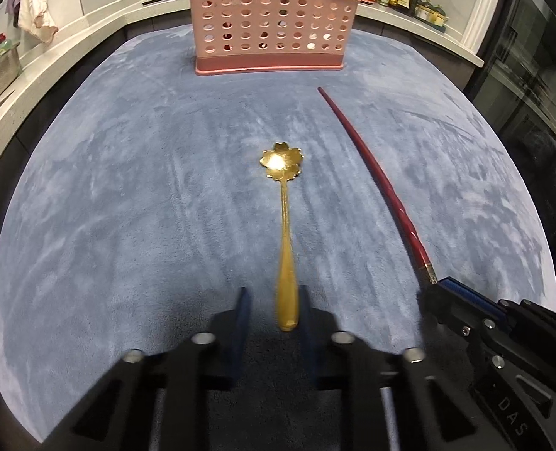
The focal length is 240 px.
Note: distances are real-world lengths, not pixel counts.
The straight-line distance between the point at (355,258) and the point at (314,46) is 9.6 inches.
The point at (388,239) lies at roughly 5.7 inches from the camera.
The straight-line distance between the point at (152,81) and the point at (388,239) is 11.7 inches.
The distance separating the point at (382,100) and the point at (401,306) is roughly 8.7 inches.
Looking through the camera, the point at (401,306) is about 4.9 inches away.
The camera is separated from the point at (245,187) by 6.1 inches.
